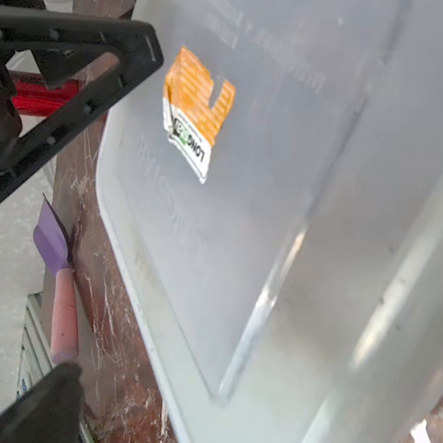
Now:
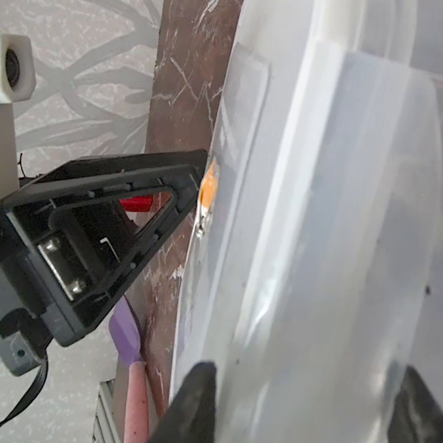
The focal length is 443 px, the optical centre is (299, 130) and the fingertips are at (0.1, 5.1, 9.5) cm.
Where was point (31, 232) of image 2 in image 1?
out of view
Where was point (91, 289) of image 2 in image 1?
out of view
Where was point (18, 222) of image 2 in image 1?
out of view
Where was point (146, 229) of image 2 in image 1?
[75, 98]
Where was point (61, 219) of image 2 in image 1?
out of view
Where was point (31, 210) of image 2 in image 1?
out of view
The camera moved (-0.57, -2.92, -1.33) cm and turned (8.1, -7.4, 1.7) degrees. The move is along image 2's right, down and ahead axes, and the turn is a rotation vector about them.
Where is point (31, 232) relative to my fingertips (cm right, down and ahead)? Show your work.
Same point in image 1: out of view, so can't triangulate
Depth ≈ 18.9 cm
Right of the camera ≈ -11.4 cm
Down from the camera ≈ 4.0 cm
Offset = (right, down, depth) − fingertips = (-11.4, 4.0, 18.9) − (0.1, 5.1, 9.5) = (-11.5, -1.1, 9.4) cm
Between the fingers? no
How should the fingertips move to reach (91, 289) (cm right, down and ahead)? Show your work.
Same point in image 1: out of view, so can't triangulate
Depth ≈ 19.8 cm
Right of the camera ≈ -9.3 cm
Down from the camera ≈ 6.6 cm
Offset = (right, down, depth) − fingertips = (-9.3, 6.6, 19.8) − (0.1, 5.1, 9.5) = (-9.4, 1.5, 10.3) cm
Between the fingers? no
